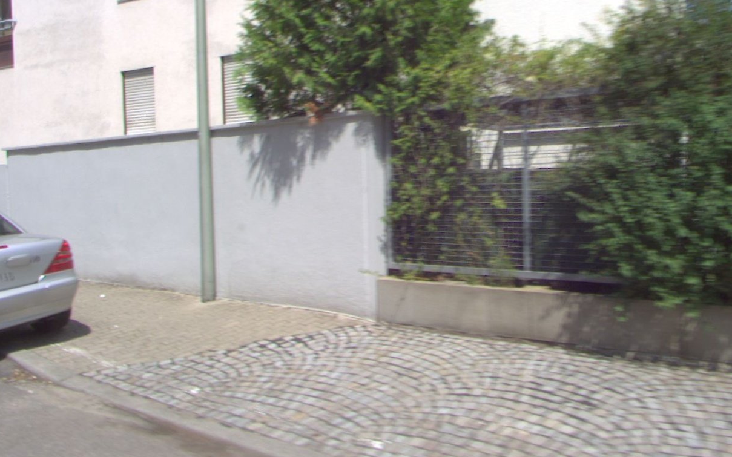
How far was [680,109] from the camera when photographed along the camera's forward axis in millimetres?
3967

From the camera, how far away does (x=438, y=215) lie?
5.59 meters

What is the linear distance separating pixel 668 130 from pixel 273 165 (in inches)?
164

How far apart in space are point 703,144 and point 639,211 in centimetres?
64

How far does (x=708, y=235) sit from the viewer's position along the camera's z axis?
12.9 ft

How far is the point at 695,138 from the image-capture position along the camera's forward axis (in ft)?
13.0

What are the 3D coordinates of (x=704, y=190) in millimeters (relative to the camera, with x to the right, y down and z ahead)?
(2390, -252, 3981)

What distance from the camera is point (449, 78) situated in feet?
18.1

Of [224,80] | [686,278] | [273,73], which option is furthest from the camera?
[224,80]

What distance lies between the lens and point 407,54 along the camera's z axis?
613 centimetres

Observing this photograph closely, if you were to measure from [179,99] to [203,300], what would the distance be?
5.62m

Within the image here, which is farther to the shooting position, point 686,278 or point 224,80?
point 224,80

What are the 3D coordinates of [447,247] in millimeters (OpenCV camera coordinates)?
(840, 189, 6037)

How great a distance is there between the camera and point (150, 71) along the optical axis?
12.0 meters

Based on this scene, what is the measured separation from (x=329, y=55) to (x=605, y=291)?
345 cm

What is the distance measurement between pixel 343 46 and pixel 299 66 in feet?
1.92

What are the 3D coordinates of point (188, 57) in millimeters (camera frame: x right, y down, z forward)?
(-3306, -3106, 11379)

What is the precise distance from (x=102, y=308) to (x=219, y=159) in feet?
6.87

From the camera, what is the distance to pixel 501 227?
531cm

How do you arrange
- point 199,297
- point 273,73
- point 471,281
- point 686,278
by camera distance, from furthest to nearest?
point 199,297
point 273,73
point 471,281
point 686,278

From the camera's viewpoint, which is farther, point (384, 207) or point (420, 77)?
point (384, 207)

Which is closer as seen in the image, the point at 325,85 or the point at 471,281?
the point at 471,281

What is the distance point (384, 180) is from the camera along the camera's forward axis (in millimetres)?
6003
